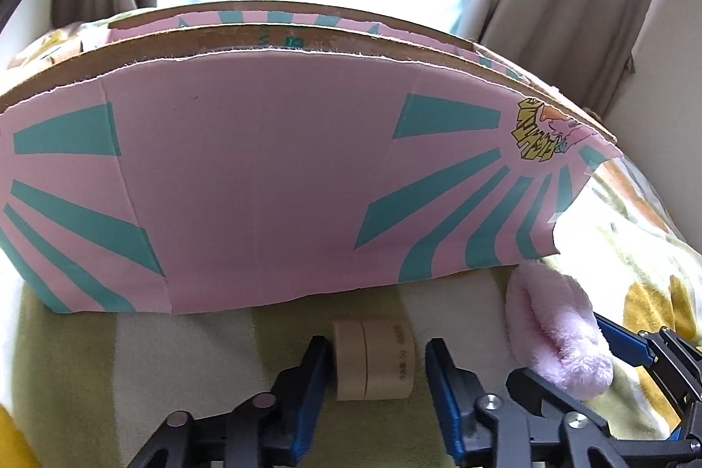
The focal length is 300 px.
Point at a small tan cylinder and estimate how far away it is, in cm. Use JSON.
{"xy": [373, 359], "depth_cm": 10.5}
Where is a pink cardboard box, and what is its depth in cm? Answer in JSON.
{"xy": [262, 182], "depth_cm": 7.7}
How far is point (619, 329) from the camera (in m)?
0.134
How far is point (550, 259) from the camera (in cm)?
19.6
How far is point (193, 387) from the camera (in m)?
0.095
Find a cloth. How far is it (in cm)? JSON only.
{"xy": [558, 332], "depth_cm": 11.9}
